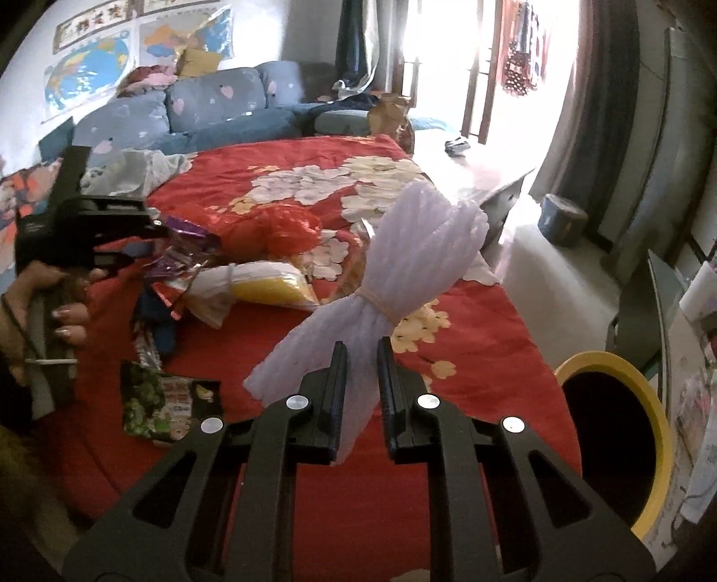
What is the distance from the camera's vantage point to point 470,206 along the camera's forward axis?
122mm

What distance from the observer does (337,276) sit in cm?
24.7

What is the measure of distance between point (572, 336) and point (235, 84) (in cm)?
310.5

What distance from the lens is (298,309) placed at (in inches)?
8.45

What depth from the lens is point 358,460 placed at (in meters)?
0.132

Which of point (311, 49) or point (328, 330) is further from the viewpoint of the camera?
point (311, 49)

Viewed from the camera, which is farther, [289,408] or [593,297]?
[593,297]

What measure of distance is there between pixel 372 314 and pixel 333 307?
2.0 centimetres

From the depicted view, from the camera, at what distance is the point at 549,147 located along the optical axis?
1378mm

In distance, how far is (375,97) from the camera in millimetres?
1990

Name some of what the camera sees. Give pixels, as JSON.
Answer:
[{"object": "yellow-rimmed bin", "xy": [645, 394]}]

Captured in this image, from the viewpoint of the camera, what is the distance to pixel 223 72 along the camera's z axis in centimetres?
181.0

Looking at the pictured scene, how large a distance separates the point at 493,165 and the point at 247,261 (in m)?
1.232

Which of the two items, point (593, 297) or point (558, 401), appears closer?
point (558, 401)

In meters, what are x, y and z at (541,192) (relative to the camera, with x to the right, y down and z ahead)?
(1.310, -0.661, 1.581)

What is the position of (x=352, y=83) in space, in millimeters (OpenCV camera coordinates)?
(-52, -1904, 2112)

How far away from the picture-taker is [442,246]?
0.121 meters
